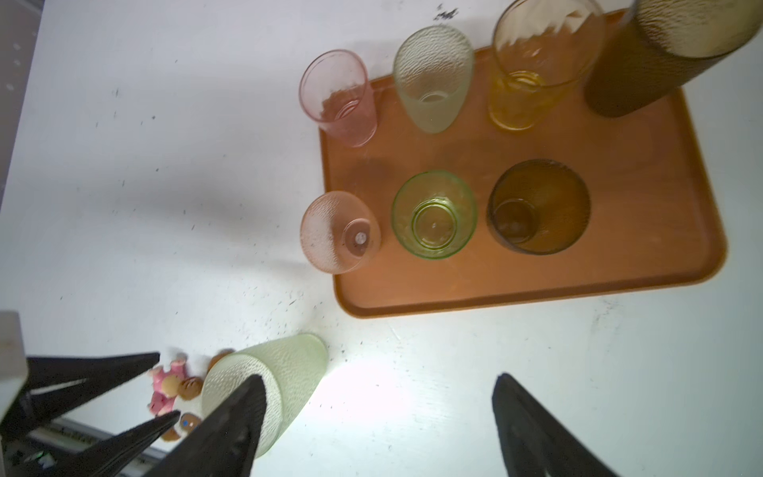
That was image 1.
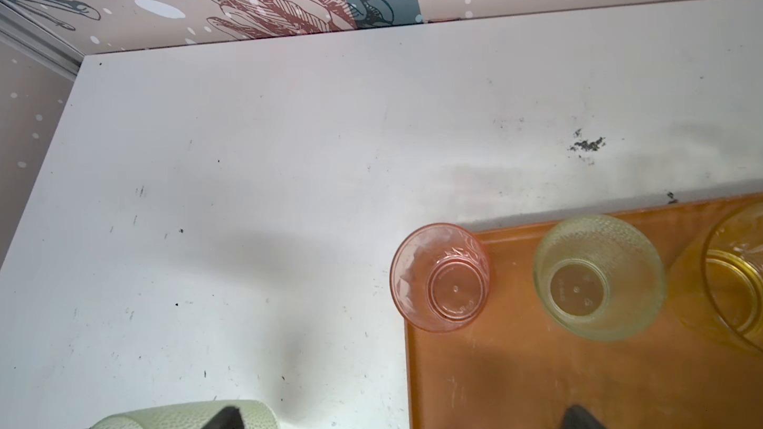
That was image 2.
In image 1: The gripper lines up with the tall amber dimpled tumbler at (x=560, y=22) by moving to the right.
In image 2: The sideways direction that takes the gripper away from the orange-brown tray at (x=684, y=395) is left.
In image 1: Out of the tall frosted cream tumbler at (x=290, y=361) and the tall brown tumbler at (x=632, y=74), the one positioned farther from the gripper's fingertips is the tall brown tumbler.
